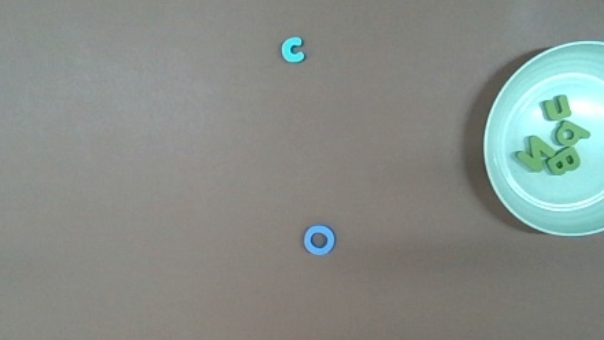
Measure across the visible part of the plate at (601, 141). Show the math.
True size: about 19.8 cm
Edge pixels: (580, 41), (580, 235)
Size in pixels = 235 - 41 = 194 px
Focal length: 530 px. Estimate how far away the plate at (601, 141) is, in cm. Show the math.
Distance = focal length * true size / size in pixels = 530 * 19.8 / 194 = 54.1 cm
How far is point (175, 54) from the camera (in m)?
0.55
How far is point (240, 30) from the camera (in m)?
0.55
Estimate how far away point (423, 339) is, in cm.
60.1
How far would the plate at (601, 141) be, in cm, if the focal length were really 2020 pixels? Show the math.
Distance = focal length * true size / size in pixels = 2020 * 19.8 / 194 = 206.2 cm
